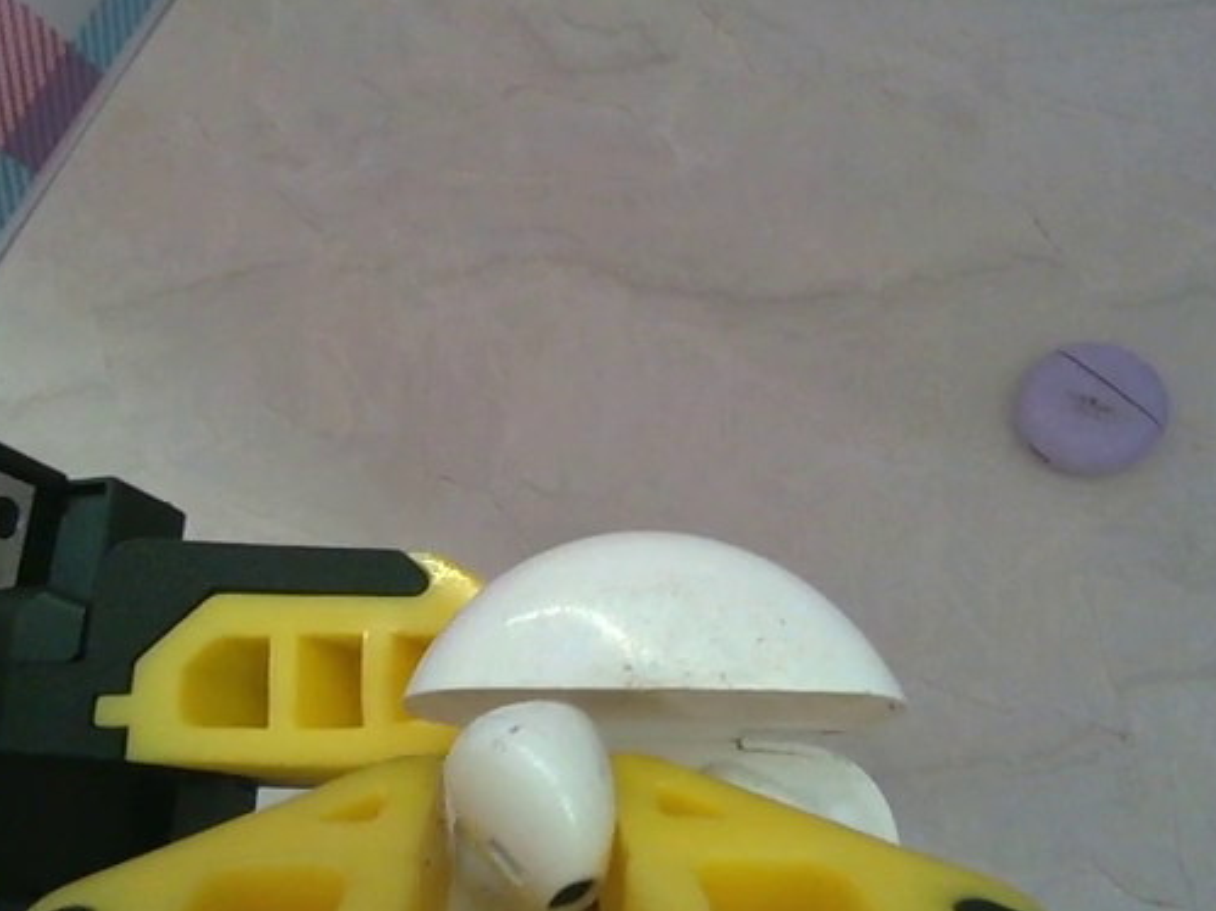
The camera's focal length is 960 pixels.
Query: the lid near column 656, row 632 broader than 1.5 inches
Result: no
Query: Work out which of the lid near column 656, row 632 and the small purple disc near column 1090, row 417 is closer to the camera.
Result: the lid
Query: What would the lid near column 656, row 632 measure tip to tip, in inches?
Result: 1.5 inches
